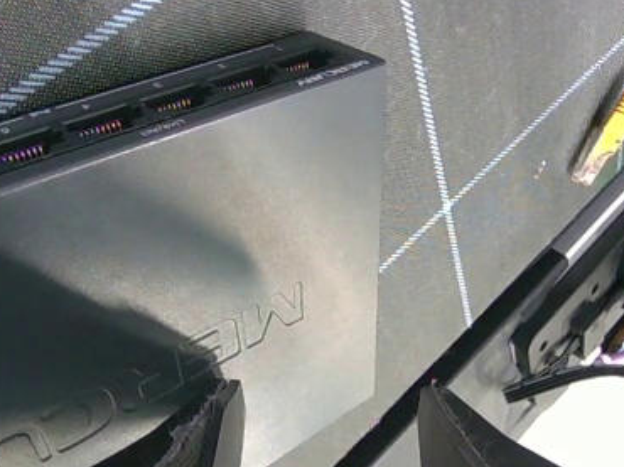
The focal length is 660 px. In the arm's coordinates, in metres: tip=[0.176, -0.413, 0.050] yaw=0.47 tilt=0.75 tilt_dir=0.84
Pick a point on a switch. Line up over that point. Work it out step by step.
Switch: pixel (120, 225)
Where the gripper would land: (282, 358)
Error right in the picture ≈ -0.033 m
Error up in the picture ≈ 0.048 m
Picture right, in the arm's axes = (cos(yaw), sin(yaw)) = (cos(0.47), sin(0.47)) = (0.892, 0.453)
Picture up, in the arm's axes = (-sin(yaw), cos(yaw)) = (-0.453, 0.892)
Move = error right × picture right + error up × picture up = -0.033 × (0.892, 0.453) + 0.048 × (-0.453, 0.892) = (-0.051, 0.028) m
New position = tip + move = (0.176, -0.413) + (-0.051, 0.028) = (0.125, -0.385) m
Length of the move = √((-0.051)² + 0.028²) = 0.058 m
Lined up before the move (within 0.02 m)? 0.058 ≥ 0.02, so no
